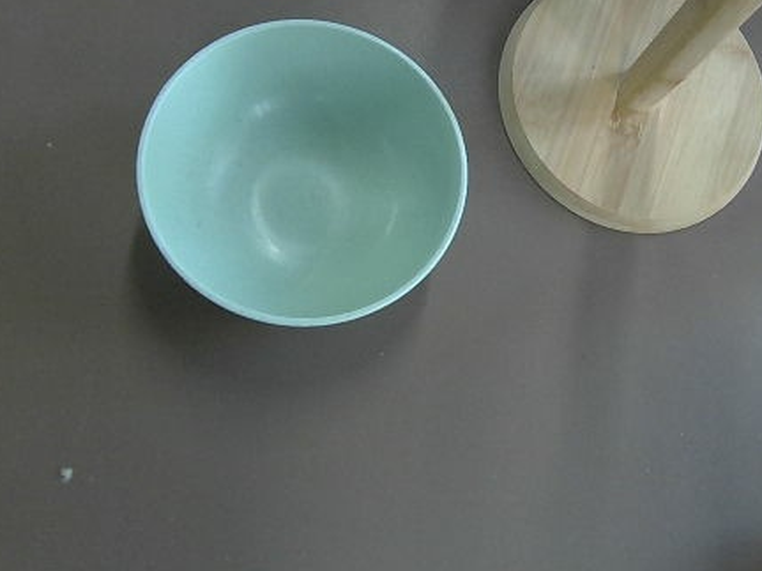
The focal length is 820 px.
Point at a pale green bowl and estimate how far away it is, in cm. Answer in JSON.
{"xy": [303, 159], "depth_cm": 38.7}
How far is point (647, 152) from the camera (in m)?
0.428
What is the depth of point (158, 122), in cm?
33.4
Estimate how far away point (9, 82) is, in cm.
38.0
